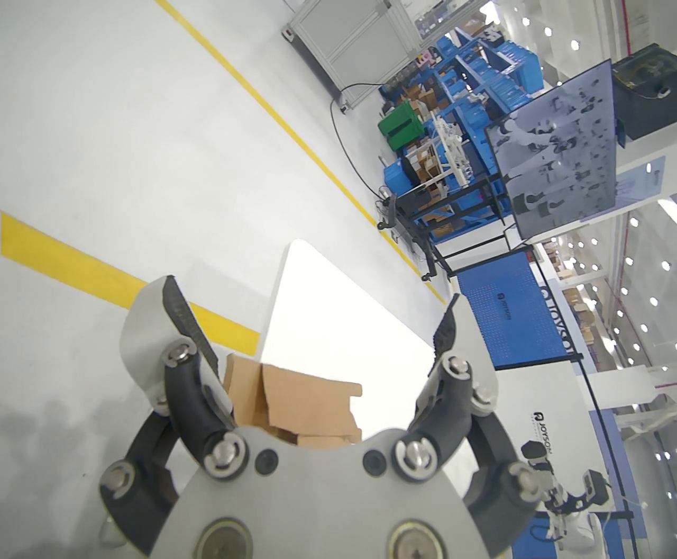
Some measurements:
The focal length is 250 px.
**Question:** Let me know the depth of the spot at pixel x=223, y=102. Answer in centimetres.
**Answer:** 131.7

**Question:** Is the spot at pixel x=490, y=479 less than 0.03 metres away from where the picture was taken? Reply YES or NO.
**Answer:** NO

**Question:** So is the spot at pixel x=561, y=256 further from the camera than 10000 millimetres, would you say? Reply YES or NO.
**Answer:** NO

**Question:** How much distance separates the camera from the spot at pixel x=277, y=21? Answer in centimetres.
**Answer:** 222.6

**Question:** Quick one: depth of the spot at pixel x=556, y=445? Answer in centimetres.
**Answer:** 234.3

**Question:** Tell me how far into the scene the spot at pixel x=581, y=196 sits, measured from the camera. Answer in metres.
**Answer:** 2.117

